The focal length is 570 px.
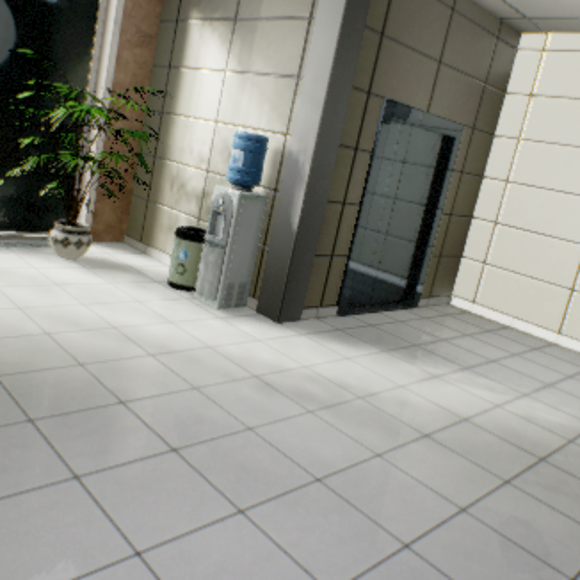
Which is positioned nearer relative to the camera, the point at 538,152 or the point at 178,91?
the point at 178,91

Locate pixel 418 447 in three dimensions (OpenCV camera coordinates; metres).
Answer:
(0.72, 0.88, 3.40)

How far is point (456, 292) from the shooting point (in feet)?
23.9

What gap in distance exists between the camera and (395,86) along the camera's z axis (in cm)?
520

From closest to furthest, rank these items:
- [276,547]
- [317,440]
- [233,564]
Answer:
[233,564], [276,547], [317,440]

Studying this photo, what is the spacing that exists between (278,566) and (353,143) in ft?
12.2

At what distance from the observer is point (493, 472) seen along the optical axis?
332cm

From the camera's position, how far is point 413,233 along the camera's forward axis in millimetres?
6457

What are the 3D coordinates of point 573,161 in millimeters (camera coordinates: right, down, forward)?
(3050, -1425, 6278)

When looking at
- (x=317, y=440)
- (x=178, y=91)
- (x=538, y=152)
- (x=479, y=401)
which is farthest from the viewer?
(x=538, y=152)

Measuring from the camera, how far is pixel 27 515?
2.15 m

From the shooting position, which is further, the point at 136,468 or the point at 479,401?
the point at 479,401

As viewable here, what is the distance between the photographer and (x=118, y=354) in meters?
3.68

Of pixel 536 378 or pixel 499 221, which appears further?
pixel 499 221

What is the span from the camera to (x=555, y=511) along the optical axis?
121 inches

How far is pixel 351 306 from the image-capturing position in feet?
19.8

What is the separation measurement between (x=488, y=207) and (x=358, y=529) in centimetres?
527

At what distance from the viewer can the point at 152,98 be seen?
6.31 m

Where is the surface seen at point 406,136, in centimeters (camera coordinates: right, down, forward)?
(117, -159, 577)

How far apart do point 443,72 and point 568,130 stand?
1663 millimetres

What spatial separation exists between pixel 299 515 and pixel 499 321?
198 inches

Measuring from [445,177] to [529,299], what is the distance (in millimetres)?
1729

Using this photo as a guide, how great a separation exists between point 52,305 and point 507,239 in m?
5.09
